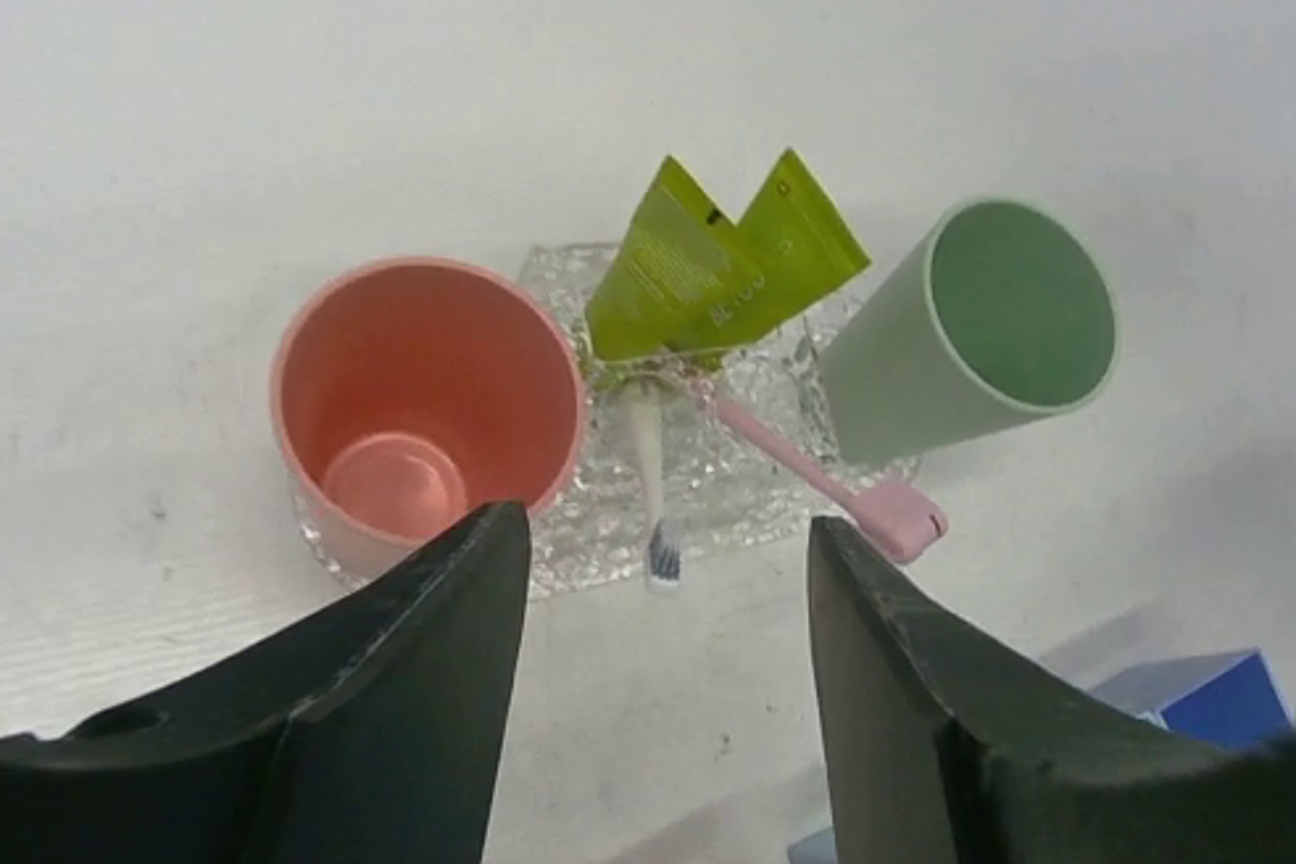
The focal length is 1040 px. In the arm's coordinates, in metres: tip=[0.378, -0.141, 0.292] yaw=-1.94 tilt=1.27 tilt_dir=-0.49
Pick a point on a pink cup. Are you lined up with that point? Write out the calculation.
Pink cup: pixel (425, 388)
Going straight down, the gripper lands at: (419, 699)
Offset right in the picture: about -0.014 m
Offset up in the picture: about 0.106 m
Picture right, in the arm's axes = (cos(yaw), sin(yaw)) = (cos(-1.94), sin(-1.94)) = (-0.361, -0.933)
Picture up, in the arm's axes = (-sin(yaw), cos(yaw)) = (0.933, -0.361)
Move = offset right * picture right + offset up * picture up = -0.014 * (-0.361, -0.933) + 0.106 * (0.933, -0.361) = (0.104, -0.025) m
New position = tip + move = (0.378, -0.141) + (0.104, -0.025) = (0.482, -0.166) m
Distance to move = sqrt(0.104^2 + (-0.025)^2) = 0.107 m
Lined up (within 0.02 m)? 0.107 >= 0.02, so no
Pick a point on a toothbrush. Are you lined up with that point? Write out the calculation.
Toothbrush: pixel (641, 396)
Going straight down, the gripper lands at: (419, 699)
Offset right in the picture: about 0.077 m
Offset up in the picture: about 0.126 m
Picture right, in the arm's axes = (cos(yaw), sin(yaw)) = (cos(-1.94), sin(-1.94)) = (-0.361, -0.933)
Picture up, in the arm's axes = (-sin(yaw), cos(yaw)) = (0.933, -0.361)
Move = offset right * picture right + offset up * picture up = 0.077 * (-0.361, -0.933) + 0.126 * (0.933, -0.361) = (0.090, -0.117) m
New position = tip + move = (0.378, -0.141) + (0.090, -0.117) = (0.468, -0.258) m
Distance to move = sqrt(0.090^2 + (-0.117)^2) = 0.148 m
Lined up (within 0.02 m)? 0.148 >= 0.02, so no
